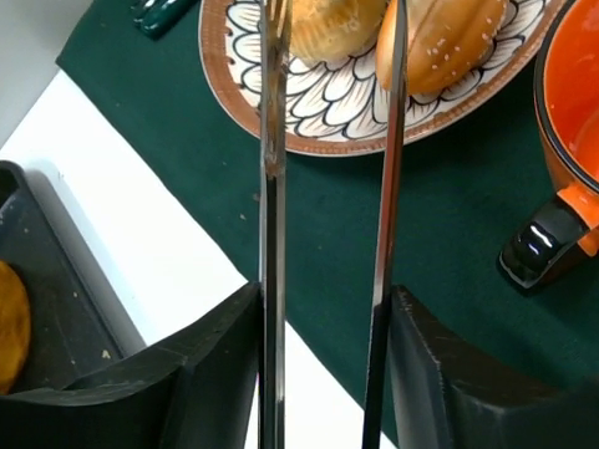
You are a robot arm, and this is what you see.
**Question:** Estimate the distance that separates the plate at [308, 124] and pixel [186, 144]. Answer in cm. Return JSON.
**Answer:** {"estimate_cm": 10.0}

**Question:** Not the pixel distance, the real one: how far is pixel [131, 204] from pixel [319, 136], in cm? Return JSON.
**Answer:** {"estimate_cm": 16.0}

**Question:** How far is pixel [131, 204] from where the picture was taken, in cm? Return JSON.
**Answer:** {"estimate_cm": 34.1}

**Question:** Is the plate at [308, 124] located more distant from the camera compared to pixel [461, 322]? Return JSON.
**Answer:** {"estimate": true}

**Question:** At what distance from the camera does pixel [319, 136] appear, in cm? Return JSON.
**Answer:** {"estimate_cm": 24.2}

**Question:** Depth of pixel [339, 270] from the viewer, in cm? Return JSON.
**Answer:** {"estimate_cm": 24.2}

